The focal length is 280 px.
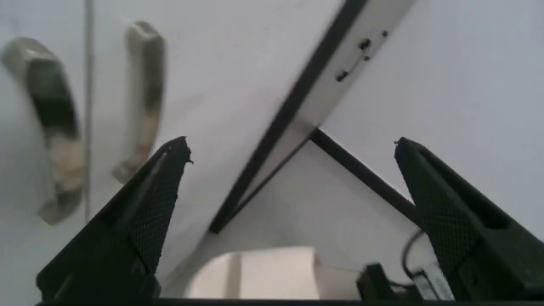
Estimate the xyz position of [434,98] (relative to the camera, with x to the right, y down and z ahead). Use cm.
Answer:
(58.0, -20.3, 96.5)

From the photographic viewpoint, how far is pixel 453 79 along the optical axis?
927 millimetres

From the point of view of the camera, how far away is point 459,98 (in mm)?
948

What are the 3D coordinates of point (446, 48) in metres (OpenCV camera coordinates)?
(0.585, -0.357, 0.904)

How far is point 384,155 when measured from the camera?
1.138 m

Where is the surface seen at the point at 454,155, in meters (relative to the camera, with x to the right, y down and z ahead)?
(0.732, 0.001, 1.085)

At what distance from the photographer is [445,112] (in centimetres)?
98.1

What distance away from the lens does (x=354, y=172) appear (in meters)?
1.210

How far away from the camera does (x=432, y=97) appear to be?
0.965 m

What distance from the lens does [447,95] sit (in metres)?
0.954

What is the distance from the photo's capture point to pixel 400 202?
1.173 metres

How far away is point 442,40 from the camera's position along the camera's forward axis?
2.957 feet
